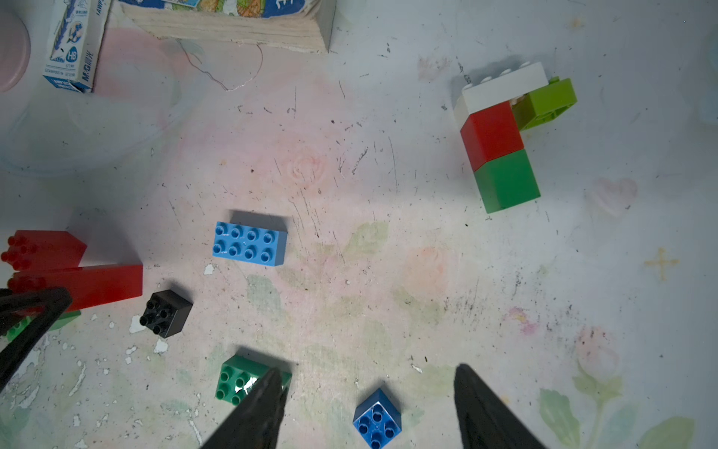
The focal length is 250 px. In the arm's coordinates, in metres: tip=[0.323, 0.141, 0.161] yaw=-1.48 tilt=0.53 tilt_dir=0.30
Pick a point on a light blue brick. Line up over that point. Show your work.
Light blue brick: at (255, 245)
Spot straight below the gripper: (383, 298)
Gap right in the image ≈ -0.120 m
Gap up in the image ≈ 0.046 m
Image right, in the arm's axes = (cos(yaw), sin(yaw)) = (cos(-1.48), sin(-1.48)) = (0.091, -0.996)
Image up, in the arm's axes = (-sin(yaw), cos(yaw)) = (0.996, 0.091)
Move = gap right × image right + gap up × image up = -0.120 × (0.091, -0.996) + 0.046 × (0.996, 0.091) = (0.035, 0.124) m
Target = tip + move = (0.323, 0.141) + (0.035, 0.124) = (0.358, 0.265) m
Distance to move = √(0.035² + 0.124²) = 0.129 m
Lined up before moving (within 0.02 m)? 0.129 ≥ 0.02, so no
